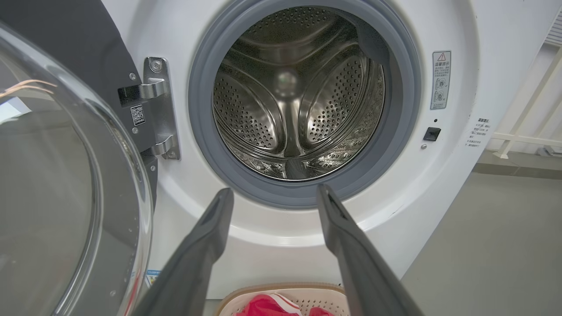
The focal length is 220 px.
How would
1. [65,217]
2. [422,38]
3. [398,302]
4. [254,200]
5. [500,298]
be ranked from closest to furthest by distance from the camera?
[398,302] → [65,217] → [422,38] → [254,200] → [500,298]

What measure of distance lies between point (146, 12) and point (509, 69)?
43.7 centimetres

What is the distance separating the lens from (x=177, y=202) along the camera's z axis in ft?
1.051

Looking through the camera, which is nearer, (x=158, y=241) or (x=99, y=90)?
(x=99, y=90)

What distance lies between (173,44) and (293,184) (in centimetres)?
28.2

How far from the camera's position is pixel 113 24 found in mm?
171

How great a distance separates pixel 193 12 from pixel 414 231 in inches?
19.19

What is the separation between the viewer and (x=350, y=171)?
0.372 metres

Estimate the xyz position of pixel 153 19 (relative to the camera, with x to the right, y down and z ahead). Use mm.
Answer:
(-133, -140, 219)

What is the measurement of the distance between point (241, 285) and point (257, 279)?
3.8cm

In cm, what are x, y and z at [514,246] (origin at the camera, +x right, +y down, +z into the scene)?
(83.0, 33.5, 70.3)

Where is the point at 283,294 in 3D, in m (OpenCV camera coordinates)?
(0.007, 0.269, 0.397)

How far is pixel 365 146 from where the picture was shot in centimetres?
37.2

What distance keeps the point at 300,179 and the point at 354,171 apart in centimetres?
10.0

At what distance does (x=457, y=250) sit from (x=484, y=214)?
33.3 centimetres

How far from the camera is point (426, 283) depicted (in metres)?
0.560

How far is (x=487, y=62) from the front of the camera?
0.833 feet

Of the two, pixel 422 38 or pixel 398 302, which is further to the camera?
pixel 422 38

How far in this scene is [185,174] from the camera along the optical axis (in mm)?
315

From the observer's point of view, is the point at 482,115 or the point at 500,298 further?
the point at 500,298

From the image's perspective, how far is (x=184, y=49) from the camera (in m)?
0.238

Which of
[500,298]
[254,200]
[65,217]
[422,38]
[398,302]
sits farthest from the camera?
[500,298]

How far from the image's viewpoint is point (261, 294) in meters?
0.387
